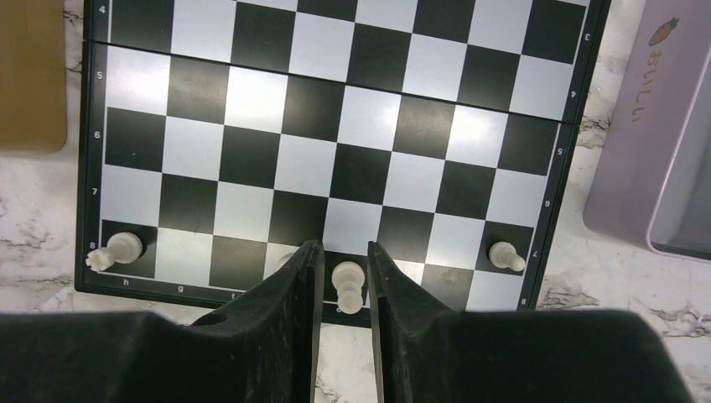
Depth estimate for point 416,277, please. roughly 8.7 inches
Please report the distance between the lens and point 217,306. roughly 8.6 inches
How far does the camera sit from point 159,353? roughly 1.4 inches
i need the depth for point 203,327 roughly 2.5 inches
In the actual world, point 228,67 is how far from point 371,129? roughly 3.3 inches
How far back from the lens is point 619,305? roughly 9.9 inches
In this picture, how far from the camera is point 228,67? roughly 7.7 inches
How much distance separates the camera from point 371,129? roughly 8.1 inches
